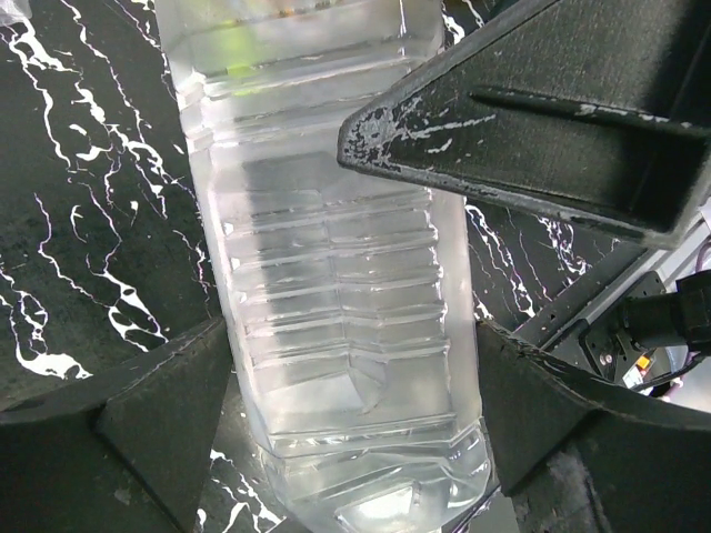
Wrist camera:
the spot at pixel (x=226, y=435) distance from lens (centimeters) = 31.1
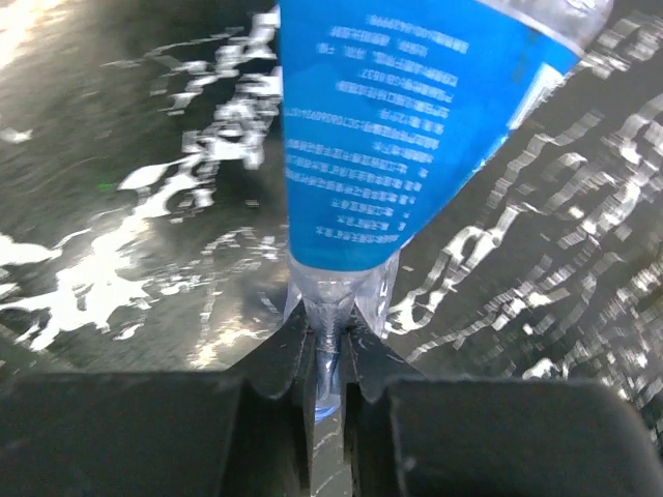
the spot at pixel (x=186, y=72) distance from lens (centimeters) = 14.2
